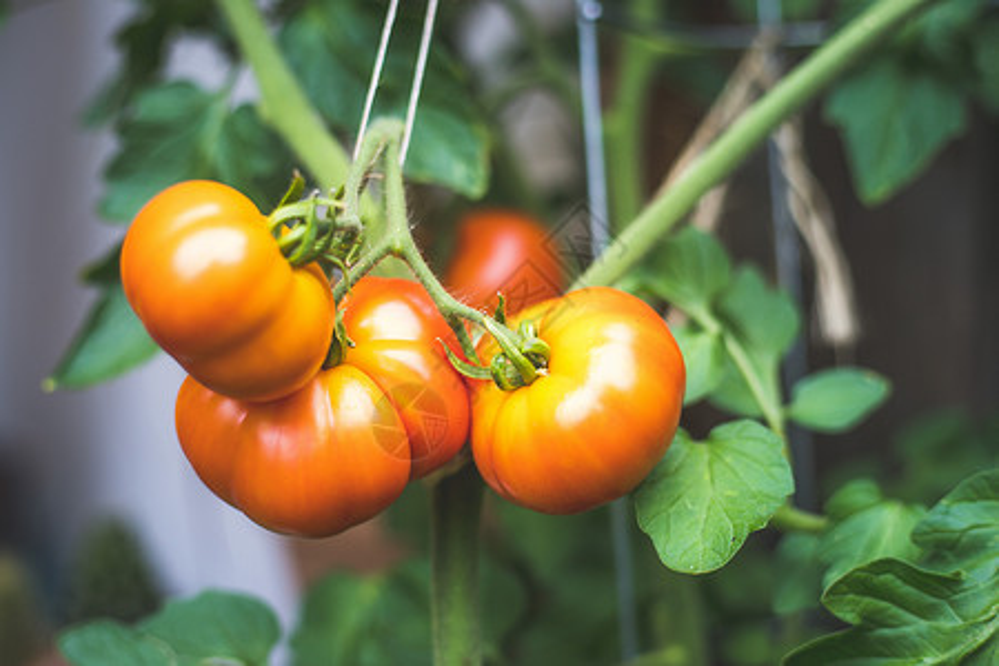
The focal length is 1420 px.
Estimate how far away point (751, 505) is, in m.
0.46
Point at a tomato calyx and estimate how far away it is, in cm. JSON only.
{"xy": [511, 356], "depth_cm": 41.9}
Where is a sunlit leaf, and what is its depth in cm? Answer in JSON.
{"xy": [713, 496], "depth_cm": 46.2}
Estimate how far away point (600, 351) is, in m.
0.42
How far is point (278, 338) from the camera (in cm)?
40.0
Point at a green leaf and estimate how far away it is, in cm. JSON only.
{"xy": [192, 149], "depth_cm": 65.3}
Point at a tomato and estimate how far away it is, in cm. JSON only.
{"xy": [338, 422], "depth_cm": 41.9}
